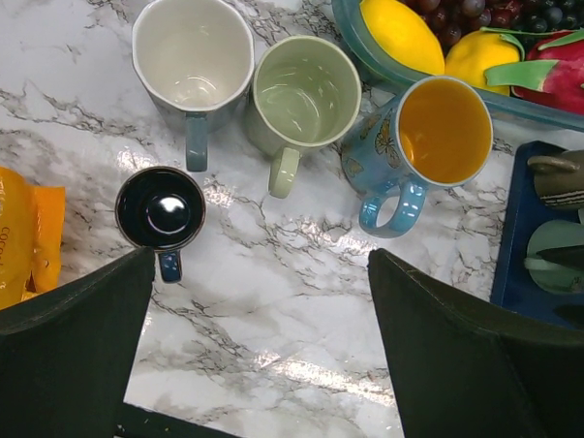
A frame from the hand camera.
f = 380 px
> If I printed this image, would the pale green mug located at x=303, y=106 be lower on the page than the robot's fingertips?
nope
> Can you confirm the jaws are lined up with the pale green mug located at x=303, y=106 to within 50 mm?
nope
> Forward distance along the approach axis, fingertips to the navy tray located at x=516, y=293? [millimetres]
116
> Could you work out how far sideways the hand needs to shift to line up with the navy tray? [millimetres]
274 right
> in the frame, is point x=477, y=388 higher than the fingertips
nope
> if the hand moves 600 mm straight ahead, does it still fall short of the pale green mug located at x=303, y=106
nope
